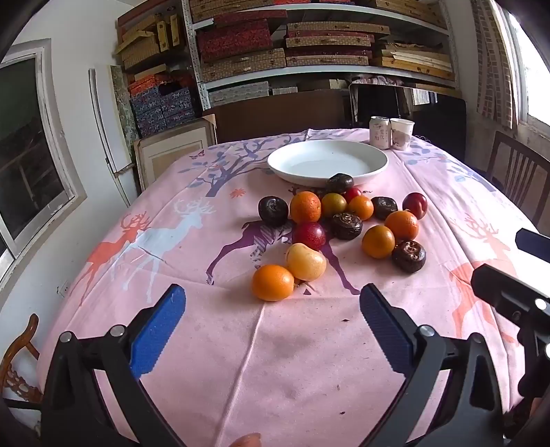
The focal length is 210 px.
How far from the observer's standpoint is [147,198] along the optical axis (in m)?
0.451

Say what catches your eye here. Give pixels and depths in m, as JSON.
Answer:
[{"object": "drink can", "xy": [380, 132], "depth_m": 0.499}, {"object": "paper cup", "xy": [401, 134], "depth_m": 0.476}, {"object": "pink deer-print tablecloth", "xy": [240, 345], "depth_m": 0.164}, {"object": "empty white plate", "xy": [327, 162], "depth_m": 0.461}, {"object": "yellow fruit", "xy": [305, 261], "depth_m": 0.200}]

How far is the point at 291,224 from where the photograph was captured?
0.997 ft

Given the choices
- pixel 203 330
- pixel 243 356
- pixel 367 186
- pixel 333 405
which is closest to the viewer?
pixel 333 405

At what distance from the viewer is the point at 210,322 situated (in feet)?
0.616

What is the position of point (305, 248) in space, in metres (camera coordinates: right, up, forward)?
(0.030, -0.024, 0.207)

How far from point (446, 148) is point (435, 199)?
129.9 cm

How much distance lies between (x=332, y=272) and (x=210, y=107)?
54.07 inches

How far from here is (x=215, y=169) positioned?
0.540 meters

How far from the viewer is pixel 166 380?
13.2 cm

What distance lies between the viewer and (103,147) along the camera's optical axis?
100.1cm

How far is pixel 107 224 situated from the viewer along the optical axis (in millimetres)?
1061

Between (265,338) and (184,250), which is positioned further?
(184,250)

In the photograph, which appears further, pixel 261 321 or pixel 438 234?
pixel 438 234

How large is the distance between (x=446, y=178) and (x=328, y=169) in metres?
0.270

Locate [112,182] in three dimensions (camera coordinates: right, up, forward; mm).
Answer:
(-1094, 285, 1112)

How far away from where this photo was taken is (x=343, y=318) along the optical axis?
0.171m

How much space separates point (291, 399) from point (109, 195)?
59.16 inches
